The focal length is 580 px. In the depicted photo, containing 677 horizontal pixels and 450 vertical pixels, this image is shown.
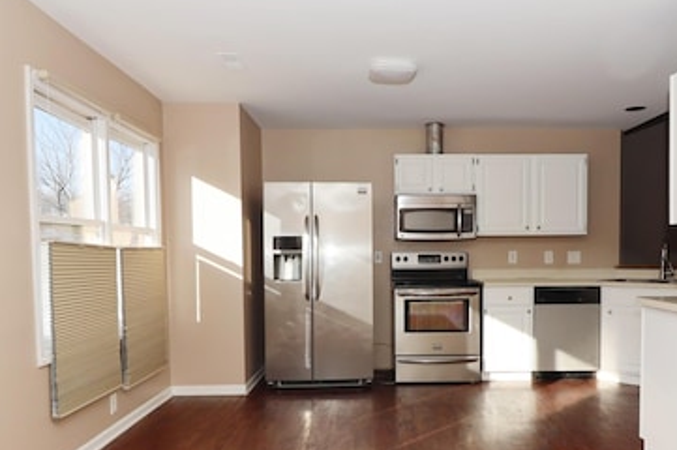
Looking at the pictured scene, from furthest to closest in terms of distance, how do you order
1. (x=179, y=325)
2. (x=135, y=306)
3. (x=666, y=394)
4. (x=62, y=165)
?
(x=179, y=325)
(x=135, y=306)
(x=62, y=165)
(x=666, y=394)

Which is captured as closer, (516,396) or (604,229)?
(516,396)

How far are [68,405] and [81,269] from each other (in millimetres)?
762

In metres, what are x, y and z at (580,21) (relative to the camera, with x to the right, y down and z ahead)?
(1.33, -1.10, 3.20)

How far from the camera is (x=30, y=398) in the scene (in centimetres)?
288

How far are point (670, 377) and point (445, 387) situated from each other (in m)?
2.45

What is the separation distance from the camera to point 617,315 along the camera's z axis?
5041mm

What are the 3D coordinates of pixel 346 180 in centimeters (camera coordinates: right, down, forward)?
(9, -43, 596)

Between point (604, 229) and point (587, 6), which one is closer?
point (587, 6)

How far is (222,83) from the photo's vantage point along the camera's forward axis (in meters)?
4.42

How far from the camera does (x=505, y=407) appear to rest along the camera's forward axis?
13.9 feet

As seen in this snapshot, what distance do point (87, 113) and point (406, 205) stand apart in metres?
2.91

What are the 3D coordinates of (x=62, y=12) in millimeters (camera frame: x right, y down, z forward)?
(-1410, -1080, 3263)

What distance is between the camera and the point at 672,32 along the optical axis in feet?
10.9

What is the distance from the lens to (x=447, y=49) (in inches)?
144

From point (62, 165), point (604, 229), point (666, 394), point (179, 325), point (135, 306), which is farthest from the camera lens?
point (604, 229)

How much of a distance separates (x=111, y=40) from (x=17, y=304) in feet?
5.44

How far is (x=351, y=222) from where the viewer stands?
5163 mm

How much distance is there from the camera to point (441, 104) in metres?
4.95

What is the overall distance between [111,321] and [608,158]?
4879mm

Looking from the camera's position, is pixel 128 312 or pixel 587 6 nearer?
pixel 587 6

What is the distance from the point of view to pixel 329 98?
482 centimetres

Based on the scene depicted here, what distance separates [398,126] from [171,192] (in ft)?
7.55
